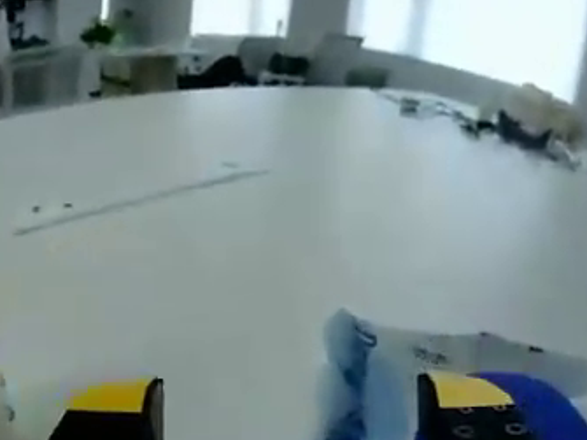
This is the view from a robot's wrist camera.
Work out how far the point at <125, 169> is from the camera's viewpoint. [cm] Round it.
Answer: It's 40cm away.
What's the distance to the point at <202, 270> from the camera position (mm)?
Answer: Close to 253mm.
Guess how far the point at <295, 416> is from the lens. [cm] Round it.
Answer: Maybe 16cm.
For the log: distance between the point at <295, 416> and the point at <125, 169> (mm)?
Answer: Roughly 350mm.
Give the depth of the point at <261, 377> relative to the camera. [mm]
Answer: 178mm from the camera.
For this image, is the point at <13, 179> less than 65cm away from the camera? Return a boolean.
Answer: true
